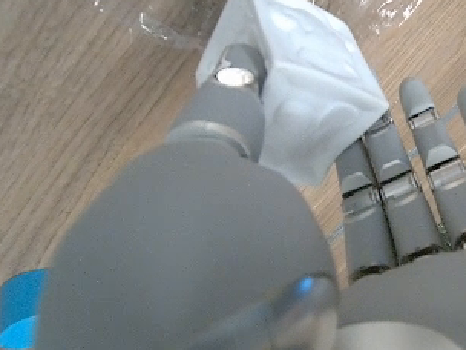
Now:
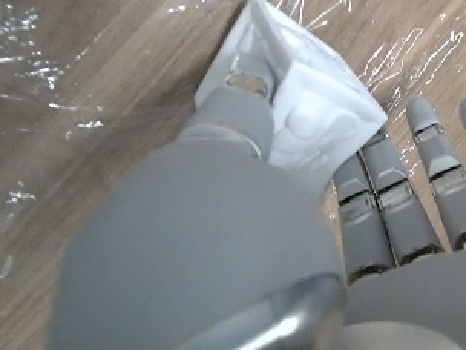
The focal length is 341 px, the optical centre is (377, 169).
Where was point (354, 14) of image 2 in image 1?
out of view
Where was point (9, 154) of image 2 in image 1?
out of view
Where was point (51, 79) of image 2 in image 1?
out of view
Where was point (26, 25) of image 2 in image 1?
out of view
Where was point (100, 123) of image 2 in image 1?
out of view
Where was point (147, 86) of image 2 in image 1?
out of view
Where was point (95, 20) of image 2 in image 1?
out of view
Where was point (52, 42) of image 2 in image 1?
out of view
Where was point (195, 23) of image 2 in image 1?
out of view
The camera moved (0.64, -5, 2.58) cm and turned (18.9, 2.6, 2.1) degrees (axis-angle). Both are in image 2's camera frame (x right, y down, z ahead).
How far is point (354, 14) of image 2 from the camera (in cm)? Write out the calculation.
In image 1: out of view, so can't triangulate
Depth by eye ≈ 18.8 cm
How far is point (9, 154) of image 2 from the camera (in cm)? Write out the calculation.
In image 1: out of view, so can't triangulate
Depth by eye ≈ 13.0 cm
